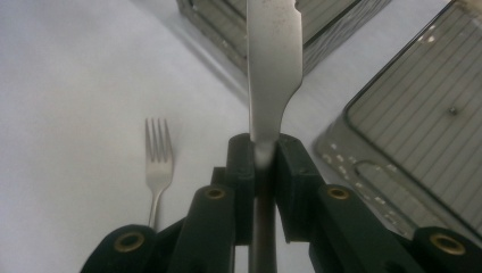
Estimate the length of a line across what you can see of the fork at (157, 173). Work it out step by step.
Actual size ≈ 2.3 cm
Edges: (145, 174), (172, 173)
Apparent size = √((172 - 145)² + (174 - 173)²) = 27 px
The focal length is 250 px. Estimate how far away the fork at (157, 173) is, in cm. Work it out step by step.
Distance from the camera = focal length · actual size / apparent size = 250 · 2.3 / 27 = 21.3 cm
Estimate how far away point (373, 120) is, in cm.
23.5
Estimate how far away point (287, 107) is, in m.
0.24
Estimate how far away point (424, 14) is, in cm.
27.1
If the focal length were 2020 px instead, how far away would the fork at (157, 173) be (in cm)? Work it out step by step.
Distance from the camera = focal length · actual size / apparent size = 2020 · 2.3 / 27 = 172.1 cm
